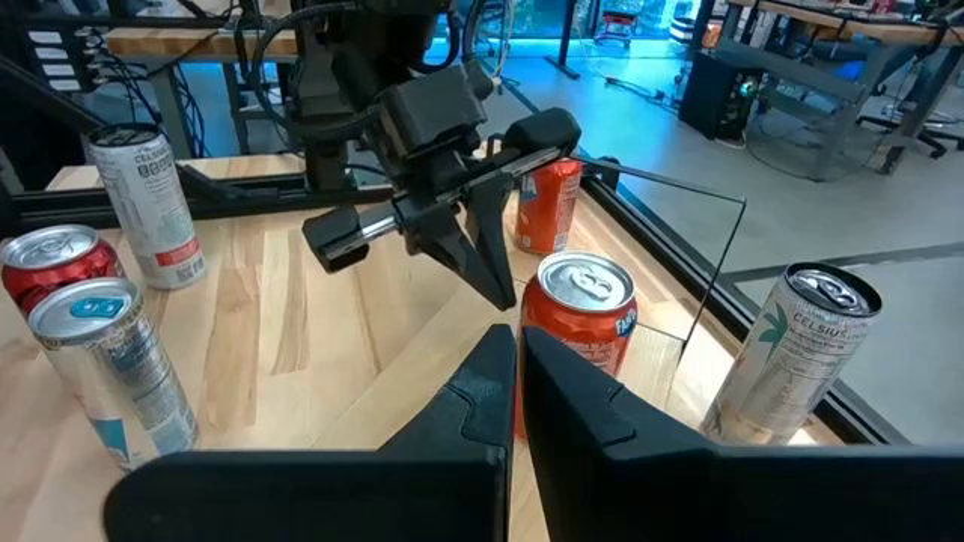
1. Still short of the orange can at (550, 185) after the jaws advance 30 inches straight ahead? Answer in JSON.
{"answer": false}
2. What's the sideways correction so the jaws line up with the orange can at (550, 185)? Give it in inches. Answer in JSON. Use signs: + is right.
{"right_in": 2.7}
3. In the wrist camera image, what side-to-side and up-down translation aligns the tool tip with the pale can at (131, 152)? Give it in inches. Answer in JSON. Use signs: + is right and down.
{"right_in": -11.8, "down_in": -0.1}
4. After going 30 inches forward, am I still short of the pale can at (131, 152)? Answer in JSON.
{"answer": false}
